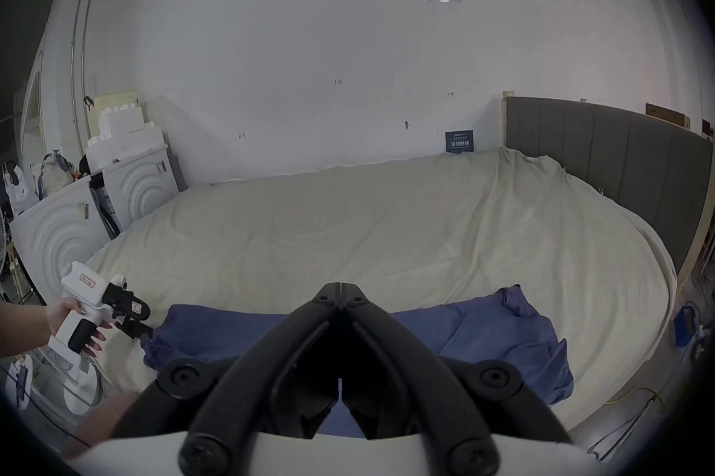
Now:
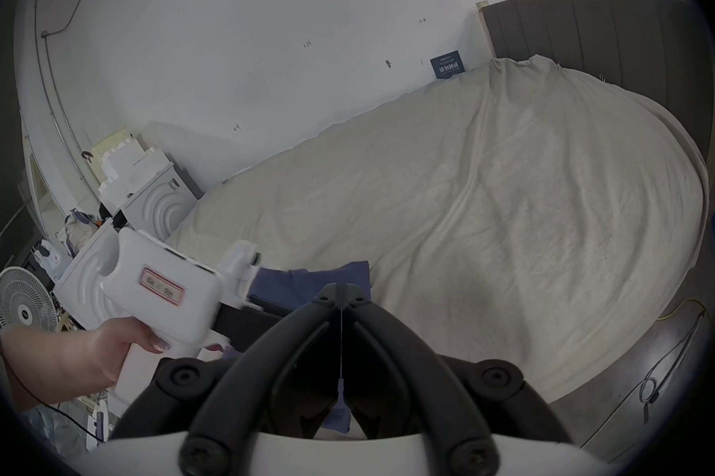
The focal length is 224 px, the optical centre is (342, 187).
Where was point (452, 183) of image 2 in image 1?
[453, 264]
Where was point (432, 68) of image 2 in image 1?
[444, 140]
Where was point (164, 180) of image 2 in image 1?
[153, 160]
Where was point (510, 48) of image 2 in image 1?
[522, 142]
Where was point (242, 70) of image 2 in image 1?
[268, 82]
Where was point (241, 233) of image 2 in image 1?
[226, 250]
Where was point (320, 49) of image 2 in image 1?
[348, 90]
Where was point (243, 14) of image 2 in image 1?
[289, 29]
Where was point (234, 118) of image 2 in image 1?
[243, 126]
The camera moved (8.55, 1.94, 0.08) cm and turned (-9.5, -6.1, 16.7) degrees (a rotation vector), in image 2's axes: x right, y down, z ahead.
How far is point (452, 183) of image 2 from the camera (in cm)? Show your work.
Same point in image 1: (453, 264)
Lens distortion: too large to triangulate
Estimated depth ~ 38.0 cm
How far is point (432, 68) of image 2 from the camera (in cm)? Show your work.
Same point in image 1: (444, 140)
Lens distortion: too large to triangulate
Estimated depth ~ 104.9 cm
